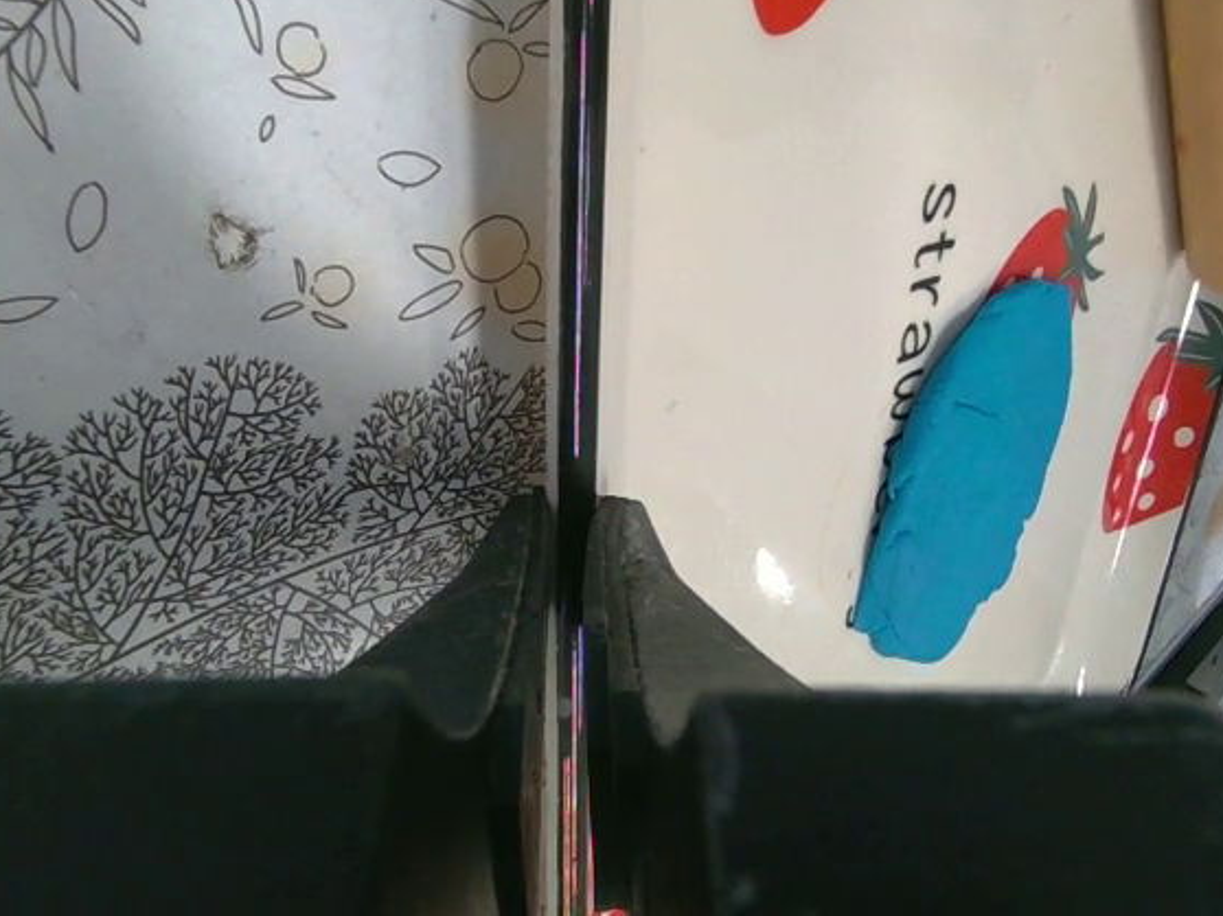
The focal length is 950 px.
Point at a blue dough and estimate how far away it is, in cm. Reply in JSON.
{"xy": [985, 424], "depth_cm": 23.1}
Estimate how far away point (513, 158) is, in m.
0.131
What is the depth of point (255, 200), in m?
0.111
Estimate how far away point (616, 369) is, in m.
0.151
